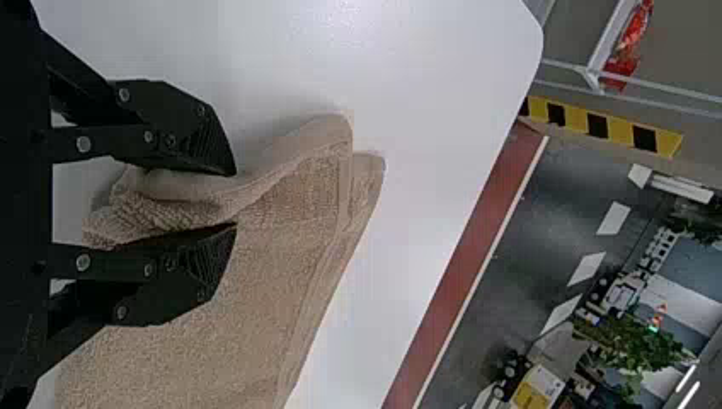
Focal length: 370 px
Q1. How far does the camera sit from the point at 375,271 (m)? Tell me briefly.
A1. The point at 375,271 is at a depth of 0.35 m.

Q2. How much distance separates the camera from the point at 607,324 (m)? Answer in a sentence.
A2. In this image, the depth of the point at 607,324 is roughly 7.53 m.

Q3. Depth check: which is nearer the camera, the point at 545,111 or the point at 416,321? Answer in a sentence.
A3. When the point at 545,111 and the point at 416,321 are compared by distance to the camera, the closer is the point at 416,321.

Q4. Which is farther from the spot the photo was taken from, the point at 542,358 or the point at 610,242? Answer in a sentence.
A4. Given the point at 542,358 and the point at 610,242, the farther one from the lens is the point at 610,242.

